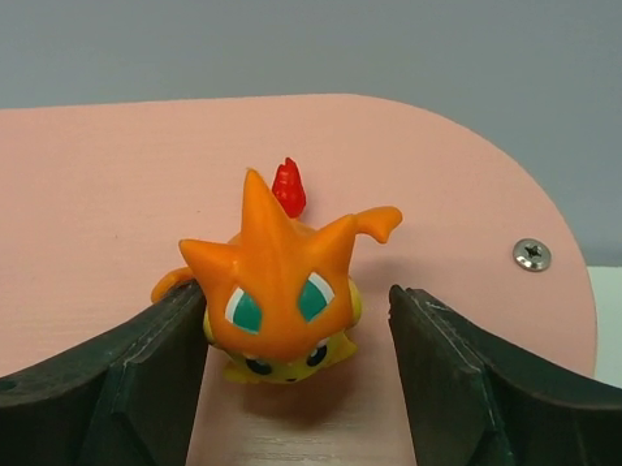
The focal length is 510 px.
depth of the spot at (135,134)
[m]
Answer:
Around 0.212 m.
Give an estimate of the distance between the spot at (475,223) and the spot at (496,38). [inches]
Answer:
Around 10.1 in.
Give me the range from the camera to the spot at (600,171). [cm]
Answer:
Around 48.2 cm.
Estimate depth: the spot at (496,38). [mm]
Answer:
Around 378 mm.
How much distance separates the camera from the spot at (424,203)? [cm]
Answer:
Around 18.6 cm.
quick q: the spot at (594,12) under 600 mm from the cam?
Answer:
Yes.
